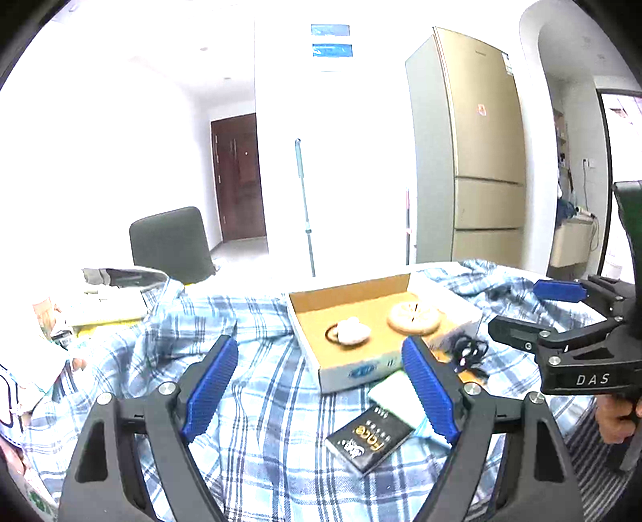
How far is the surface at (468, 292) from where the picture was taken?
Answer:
16.3 inches
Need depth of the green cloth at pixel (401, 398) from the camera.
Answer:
8.5 inches
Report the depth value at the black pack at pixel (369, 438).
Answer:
6.7 inches
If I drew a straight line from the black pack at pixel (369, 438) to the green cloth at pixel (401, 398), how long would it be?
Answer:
2.5 inches
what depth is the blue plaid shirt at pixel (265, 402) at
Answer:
8.8 inches
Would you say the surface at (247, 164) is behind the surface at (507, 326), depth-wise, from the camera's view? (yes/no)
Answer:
Yes
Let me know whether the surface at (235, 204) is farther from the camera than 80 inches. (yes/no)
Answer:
Yes
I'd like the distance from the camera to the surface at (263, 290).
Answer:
20.4 inches
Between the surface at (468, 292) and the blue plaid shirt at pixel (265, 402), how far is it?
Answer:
15.8 inches
